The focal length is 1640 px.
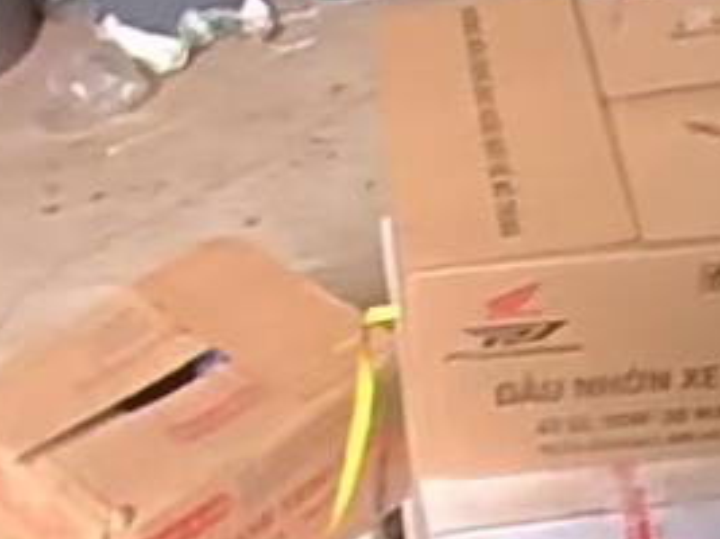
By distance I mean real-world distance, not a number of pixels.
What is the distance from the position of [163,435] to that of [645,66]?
1.854ft

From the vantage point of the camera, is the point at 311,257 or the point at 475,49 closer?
the point at 475,49

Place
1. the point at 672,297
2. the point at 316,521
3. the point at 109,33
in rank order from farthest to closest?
the point at 109,33, the point at 316,521, the point at 672,297

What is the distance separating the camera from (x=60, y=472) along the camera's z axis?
149.3 cm

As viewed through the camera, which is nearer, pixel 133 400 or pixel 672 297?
pixel 672 297

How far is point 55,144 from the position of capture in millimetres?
2700

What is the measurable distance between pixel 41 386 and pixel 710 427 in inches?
25.05

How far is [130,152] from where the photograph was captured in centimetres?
265.6

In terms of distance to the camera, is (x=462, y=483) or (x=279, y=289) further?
(x=279, y=289)

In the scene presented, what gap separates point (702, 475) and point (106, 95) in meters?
1.607

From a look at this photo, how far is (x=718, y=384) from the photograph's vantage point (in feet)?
4.475

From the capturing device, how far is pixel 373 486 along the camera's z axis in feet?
5.430

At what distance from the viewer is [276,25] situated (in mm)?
2914

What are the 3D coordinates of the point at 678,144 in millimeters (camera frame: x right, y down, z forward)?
(281, -111, 1436)

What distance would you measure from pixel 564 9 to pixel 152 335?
1.667 ft

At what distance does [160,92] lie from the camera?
2.771 m

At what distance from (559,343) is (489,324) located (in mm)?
63

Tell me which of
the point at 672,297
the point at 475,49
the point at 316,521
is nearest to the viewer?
the point at 672,297

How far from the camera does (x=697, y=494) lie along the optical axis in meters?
1.383

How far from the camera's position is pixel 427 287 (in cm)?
128.9

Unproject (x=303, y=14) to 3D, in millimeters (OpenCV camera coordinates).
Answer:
(-100, -454, 2926)

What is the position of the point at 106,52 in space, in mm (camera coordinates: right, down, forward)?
(-441, -379, 2882)

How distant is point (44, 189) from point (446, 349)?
1.446 m
